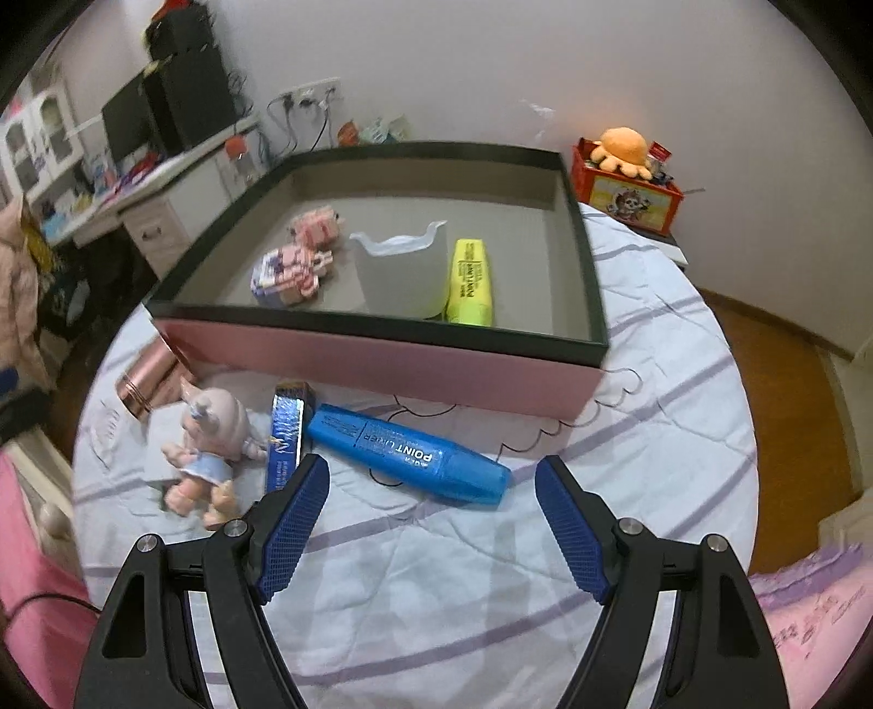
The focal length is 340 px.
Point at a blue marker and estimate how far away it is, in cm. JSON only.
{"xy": [431, 463], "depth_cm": 14.8}
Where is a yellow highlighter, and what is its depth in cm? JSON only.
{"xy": [468, 306], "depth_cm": 19.1}
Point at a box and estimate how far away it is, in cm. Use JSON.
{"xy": [540, 355], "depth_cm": 13.5}
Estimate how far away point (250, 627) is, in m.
0.043
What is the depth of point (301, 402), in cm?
17.2
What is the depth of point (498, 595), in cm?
12.3
